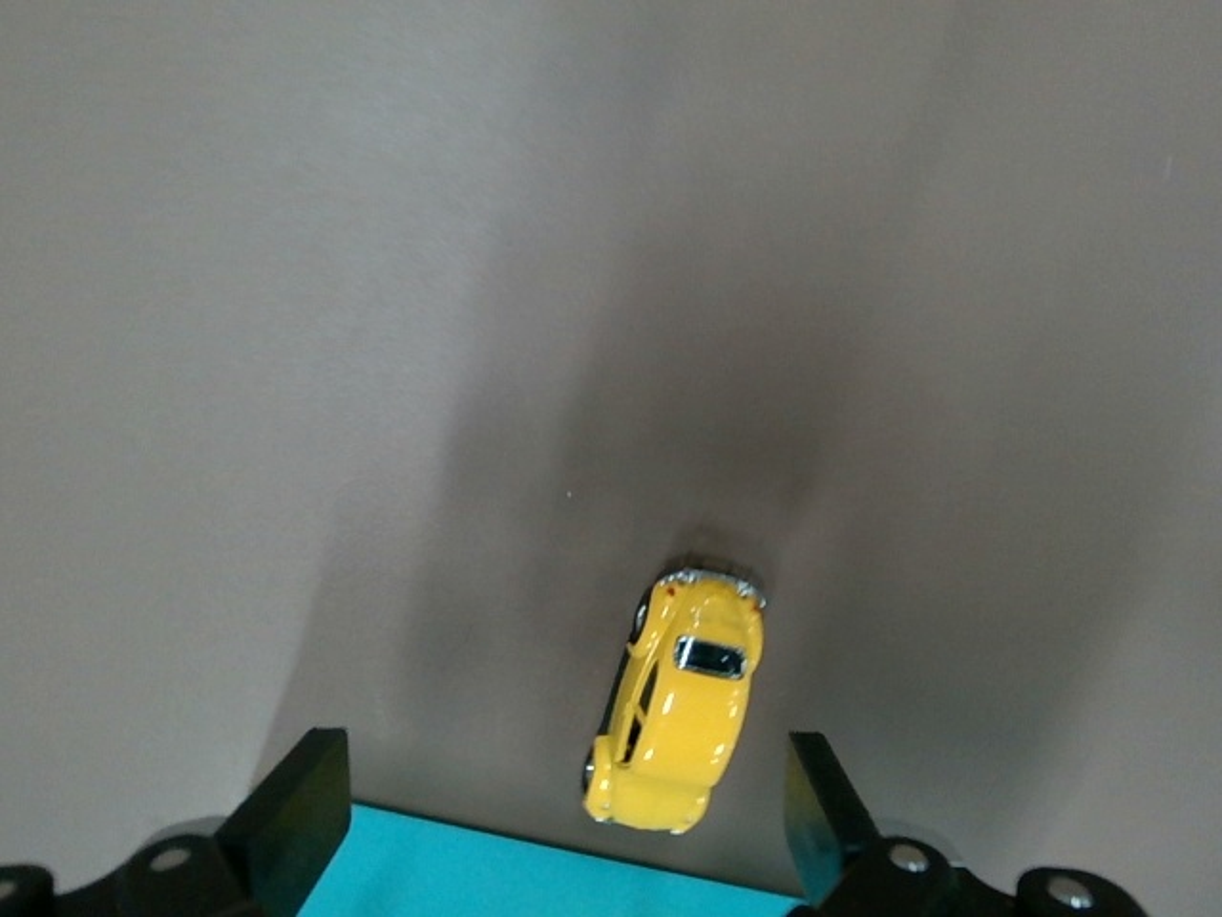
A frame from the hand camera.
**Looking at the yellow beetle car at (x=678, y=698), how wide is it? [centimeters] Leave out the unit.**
4.9

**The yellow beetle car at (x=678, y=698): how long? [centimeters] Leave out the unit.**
10.2

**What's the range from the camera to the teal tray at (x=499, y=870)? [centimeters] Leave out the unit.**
28.1

